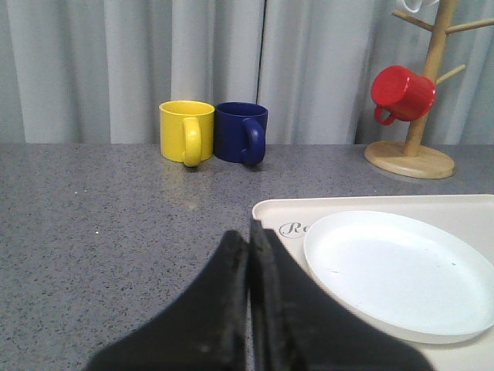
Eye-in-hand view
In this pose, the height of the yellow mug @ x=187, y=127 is 81 millimetres.
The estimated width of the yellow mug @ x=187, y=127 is 83 millimetres.
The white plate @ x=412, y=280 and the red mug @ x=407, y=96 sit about 289 millimetres from each other.
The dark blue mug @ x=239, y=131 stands 80 millimetres high.
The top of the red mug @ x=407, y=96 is 161 millimetres above the table.
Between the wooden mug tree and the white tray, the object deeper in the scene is the wooden mug tree.
